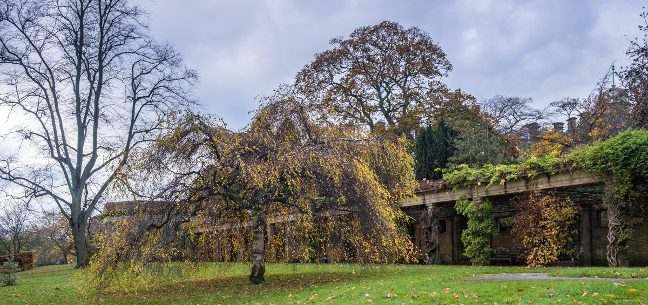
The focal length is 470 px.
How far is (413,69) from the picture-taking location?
29766mm

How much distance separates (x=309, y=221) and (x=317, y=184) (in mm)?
1175

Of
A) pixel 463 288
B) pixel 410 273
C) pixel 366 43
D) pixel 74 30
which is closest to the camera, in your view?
pixel 463 288

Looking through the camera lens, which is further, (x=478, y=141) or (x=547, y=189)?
(x=478, y=141)

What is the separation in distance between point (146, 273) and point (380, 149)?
6.85m

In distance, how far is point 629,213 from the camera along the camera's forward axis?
1293cm

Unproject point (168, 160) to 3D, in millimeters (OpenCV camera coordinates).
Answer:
(-3762, 183, 11500)

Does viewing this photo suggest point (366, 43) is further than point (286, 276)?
Yes

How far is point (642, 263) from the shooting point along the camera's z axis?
1563cm

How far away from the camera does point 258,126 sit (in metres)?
12.6

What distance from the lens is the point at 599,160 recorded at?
1292 centimetres

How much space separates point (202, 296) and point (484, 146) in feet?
53.1

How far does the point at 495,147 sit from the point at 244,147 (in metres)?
15.2

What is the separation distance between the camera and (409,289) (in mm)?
9414

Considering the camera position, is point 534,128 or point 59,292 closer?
point 59,292

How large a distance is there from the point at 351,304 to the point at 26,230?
38620 mm

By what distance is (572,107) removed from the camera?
2728 cm

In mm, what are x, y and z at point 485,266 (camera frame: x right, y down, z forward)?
(5314, 3743, 15594)

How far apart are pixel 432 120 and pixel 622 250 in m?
16.5

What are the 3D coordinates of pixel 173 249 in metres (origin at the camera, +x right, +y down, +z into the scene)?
(-3.50, 2.24, 11.02)

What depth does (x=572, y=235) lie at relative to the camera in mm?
17469

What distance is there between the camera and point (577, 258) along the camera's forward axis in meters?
16.9

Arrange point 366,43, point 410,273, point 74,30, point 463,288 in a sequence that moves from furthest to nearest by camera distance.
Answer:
point 366,43
point 74,30
point 410,273
point 463,288
